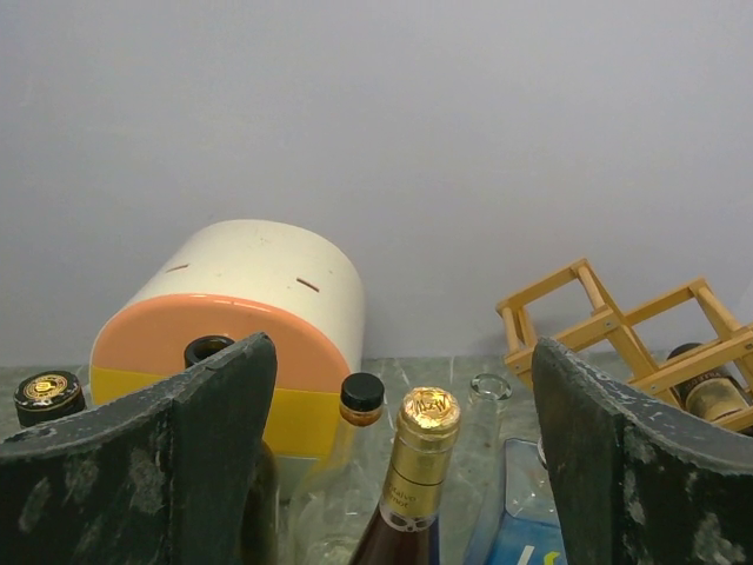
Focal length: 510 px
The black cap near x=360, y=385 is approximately 0.028 m in width.
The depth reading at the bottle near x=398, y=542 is 0.256 m.
